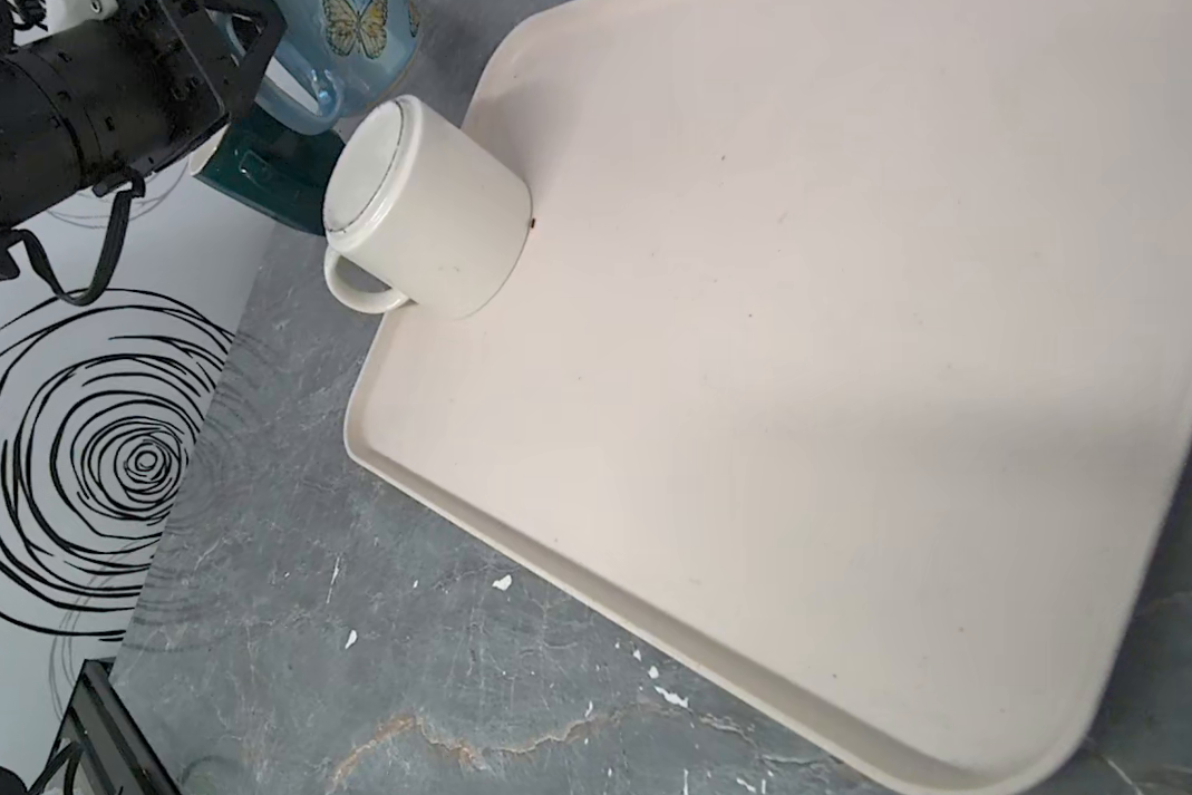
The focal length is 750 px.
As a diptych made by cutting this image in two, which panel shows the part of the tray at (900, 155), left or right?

Right

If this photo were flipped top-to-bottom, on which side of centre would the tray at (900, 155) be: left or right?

Right

